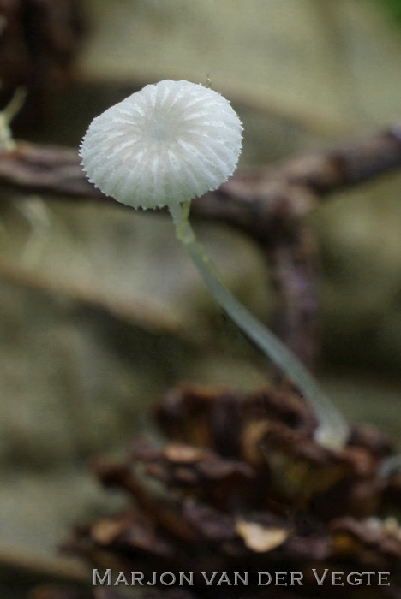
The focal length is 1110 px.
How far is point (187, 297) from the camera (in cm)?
4.9
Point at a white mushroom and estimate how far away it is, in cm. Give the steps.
Pixel: (182, 170)
Edge pixels: (131, 96), (337, 447)
Size in pixels = √((337 − 131)² + (447 − 96)²) = 407 px
Physical size ≈ 1.2 cm
Depth = focal length × physical size ÷ size in pixels = 1110 × 1.2 ÷ 407 = 3.3 cm
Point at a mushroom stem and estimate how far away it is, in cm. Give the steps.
Pixel: (263, 337)
Edge pixels: (169, 207), (344, 445)
Size in pixels = √((344 − 169)² + (445 − 207)²) = 295 px
Physical size ≈ 1.1 cm
Depth = focal length × physical size ÷ size in pixels = 1110 × 1.1 ÷ 295 = 4.1 cm
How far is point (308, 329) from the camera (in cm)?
4.5
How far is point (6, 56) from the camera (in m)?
0.046
